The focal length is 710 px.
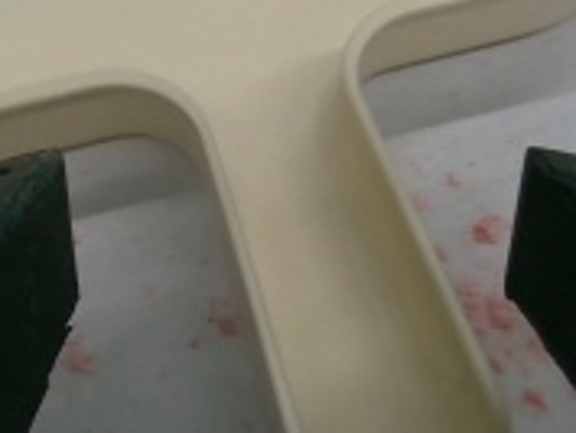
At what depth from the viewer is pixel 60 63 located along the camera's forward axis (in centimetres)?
13.9

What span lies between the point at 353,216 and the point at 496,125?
0.149 feet

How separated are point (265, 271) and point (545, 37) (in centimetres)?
8.3

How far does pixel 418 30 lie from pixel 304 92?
2.2 cm

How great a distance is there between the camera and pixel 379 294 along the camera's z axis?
0.347 ft

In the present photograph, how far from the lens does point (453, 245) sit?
0.417 ft

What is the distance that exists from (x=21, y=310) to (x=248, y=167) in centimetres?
5.5

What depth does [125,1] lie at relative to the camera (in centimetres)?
14.5

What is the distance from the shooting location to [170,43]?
13.7 cm

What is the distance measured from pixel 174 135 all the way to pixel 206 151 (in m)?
0.020

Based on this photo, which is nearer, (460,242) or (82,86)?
(82,86)

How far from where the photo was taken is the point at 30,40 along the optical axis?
141mm

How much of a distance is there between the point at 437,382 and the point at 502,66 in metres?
0.074

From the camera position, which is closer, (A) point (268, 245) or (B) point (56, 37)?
(A) point (268, 245)

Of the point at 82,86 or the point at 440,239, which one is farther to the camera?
the point at 440,239

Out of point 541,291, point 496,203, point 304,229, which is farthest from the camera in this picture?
point 496,203

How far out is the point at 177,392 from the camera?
0.113 m

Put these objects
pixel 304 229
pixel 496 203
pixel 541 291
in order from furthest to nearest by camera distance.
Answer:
pixel 496 203, pixel 304 229, pixel 541 291

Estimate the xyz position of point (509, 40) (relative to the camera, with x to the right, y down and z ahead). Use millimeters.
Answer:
(45, -36, 147)

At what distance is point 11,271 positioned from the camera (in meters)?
0.068

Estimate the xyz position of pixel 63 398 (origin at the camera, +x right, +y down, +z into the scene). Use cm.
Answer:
(-3.6, 3.0, 11.2)

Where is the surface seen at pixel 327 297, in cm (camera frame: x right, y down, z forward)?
(0.6, 1.2, 10.6)

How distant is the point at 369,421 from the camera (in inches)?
3.88
